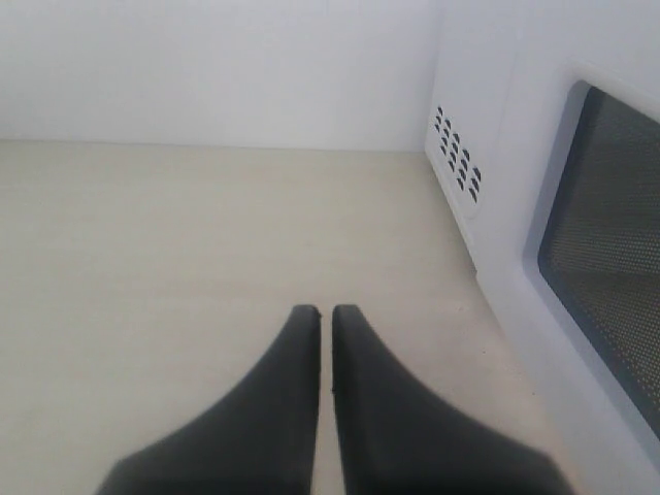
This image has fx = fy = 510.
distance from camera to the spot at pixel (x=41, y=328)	37.3 centimetres.
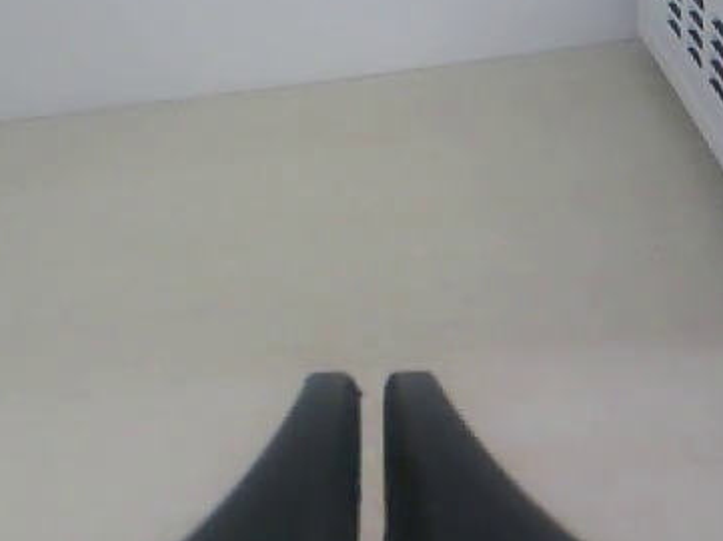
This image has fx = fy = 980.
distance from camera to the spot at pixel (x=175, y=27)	63.3 centimetres.
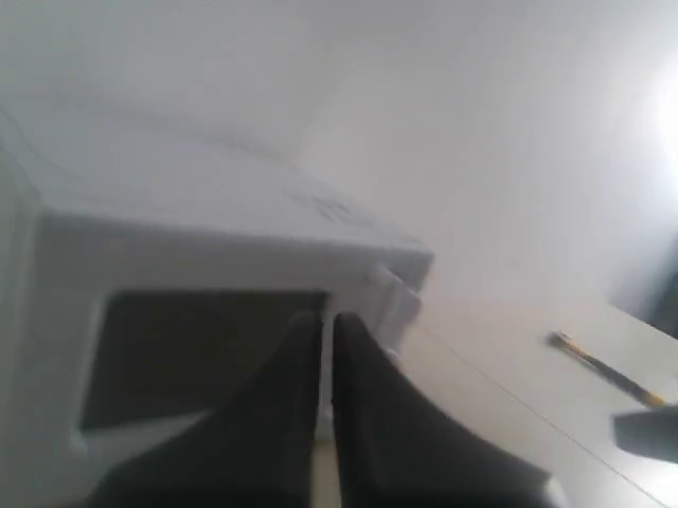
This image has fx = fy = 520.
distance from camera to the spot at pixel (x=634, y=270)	173.6 centimetres.
